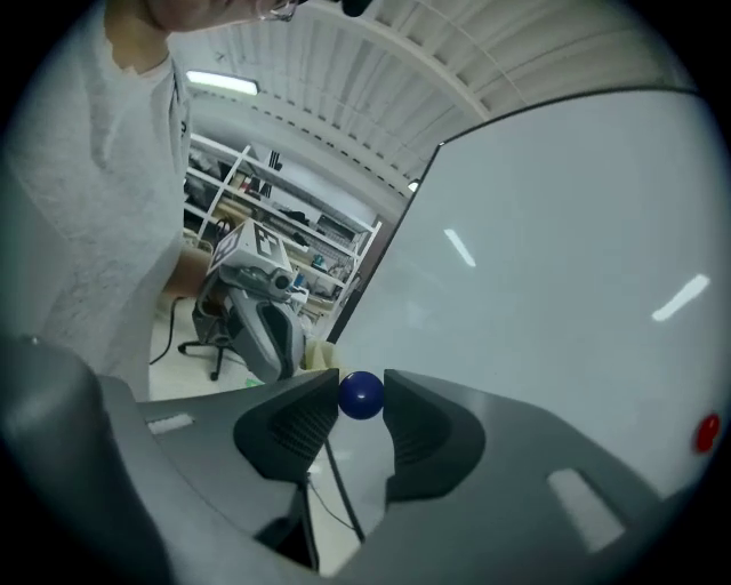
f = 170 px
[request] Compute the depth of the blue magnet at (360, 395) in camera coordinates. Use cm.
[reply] The camera is 9.6 cm from the blue magnet at (360, 395).
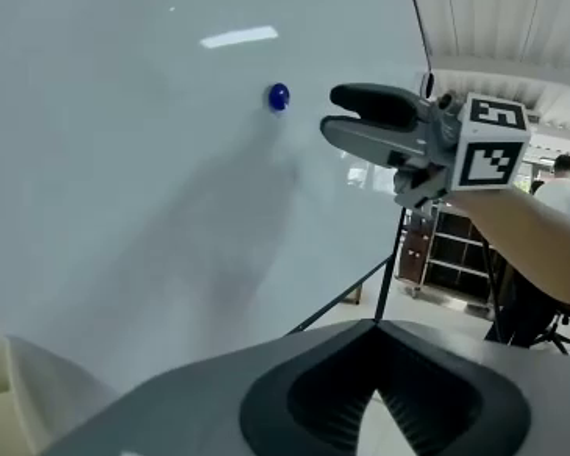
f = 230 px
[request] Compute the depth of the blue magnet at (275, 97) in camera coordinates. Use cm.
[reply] The camera is 24.2 cm from the blue magnet at (275, 97).
